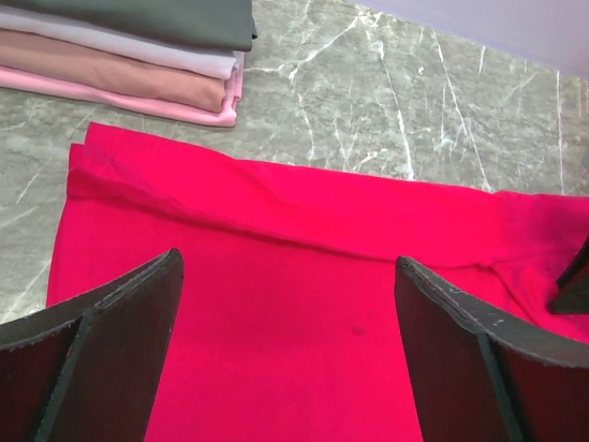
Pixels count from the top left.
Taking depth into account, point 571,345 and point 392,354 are 340 mm apart.
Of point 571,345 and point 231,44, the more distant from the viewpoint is point 231,44.
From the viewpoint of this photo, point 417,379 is 119 mm away.
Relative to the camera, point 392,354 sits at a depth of 394 mm.
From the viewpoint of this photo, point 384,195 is 451 mm away.
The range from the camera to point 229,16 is 350 mm.
